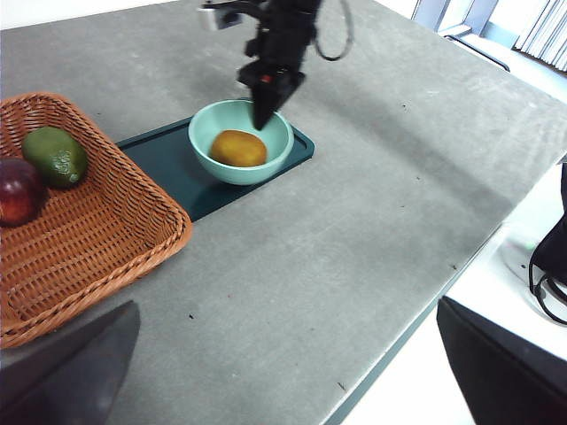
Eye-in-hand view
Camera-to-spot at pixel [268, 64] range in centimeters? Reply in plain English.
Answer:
47.2 cm, roughly.
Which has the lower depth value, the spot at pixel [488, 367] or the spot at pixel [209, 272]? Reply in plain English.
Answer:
The spot at pixel [488, 367].
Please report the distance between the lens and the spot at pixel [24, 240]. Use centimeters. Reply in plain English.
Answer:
It's 40.9 cm away.
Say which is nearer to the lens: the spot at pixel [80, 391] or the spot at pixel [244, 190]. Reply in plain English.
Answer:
The spot at pixel [80, 391].
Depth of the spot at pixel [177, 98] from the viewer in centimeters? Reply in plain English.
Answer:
Close to 63.2 cm.
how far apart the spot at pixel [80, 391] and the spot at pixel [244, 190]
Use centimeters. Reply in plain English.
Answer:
My estimate is 43.5 cm.
